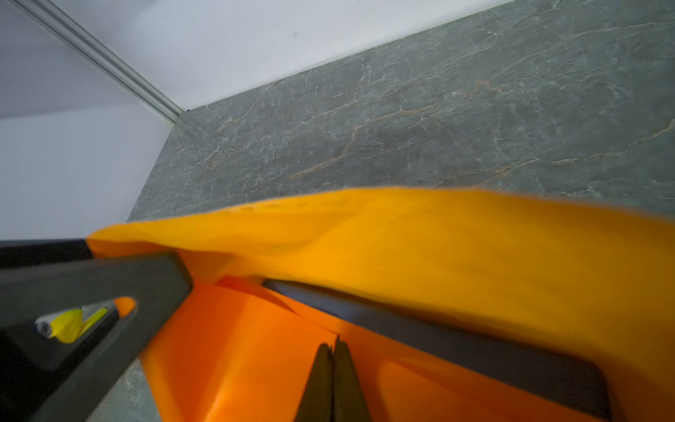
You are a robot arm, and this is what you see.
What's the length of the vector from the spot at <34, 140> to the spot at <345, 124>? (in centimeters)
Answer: approximately 54.6 cm
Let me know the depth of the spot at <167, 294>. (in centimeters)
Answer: approximately 8.4 cm
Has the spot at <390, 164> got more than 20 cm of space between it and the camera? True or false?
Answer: true
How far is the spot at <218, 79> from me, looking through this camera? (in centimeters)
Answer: approximately 52.0 cm
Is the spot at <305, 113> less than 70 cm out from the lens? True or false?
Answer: true
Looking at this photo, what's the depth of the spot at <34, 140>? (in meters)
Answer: approximately 0.436 m
